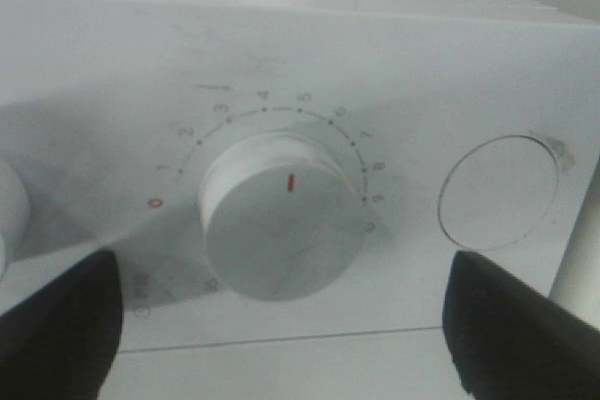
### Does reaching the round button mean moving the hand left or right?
Right

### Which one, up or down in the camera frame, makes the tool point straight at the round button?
Up

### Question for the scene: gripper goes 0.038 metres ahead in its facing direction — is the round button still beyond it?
Nope

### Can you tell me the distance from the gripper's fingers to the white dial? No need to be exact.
Approximately 0.02 metres

